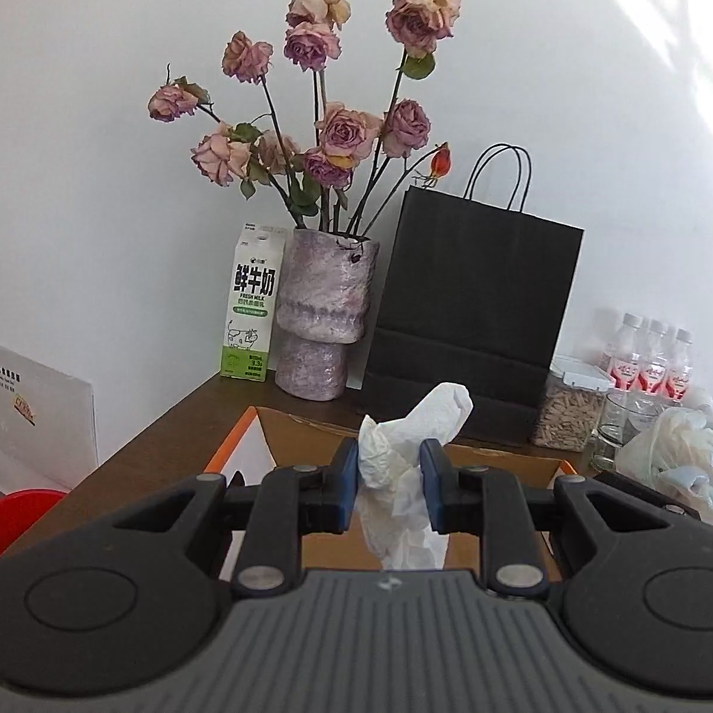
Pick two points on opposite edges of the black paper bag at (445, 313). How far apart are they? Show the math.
Physical size ≈ 25.3 cm
Edge pixels: (380, 298), (557, 340)
Apparent size = √((557 − 380)² + (340 − 298)²) = 182 px
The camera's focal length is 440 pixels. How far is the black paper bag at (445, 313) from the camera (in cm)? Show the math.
Distance from the camera = focal length × physical size ÷ apparent size = 440 × 25.3 ÷ 182 = 61.2 cm
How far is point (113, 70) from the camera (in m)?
0.64
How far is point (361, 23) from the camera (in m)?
0.61
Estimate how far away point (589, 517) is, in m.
0.08
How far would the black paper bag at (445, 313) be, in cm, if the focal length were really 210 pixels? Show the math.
Distance from the camera = focal length × physical size ÷ apparent size = 210 × 25.3 ÷ 182 = 29.2 cm
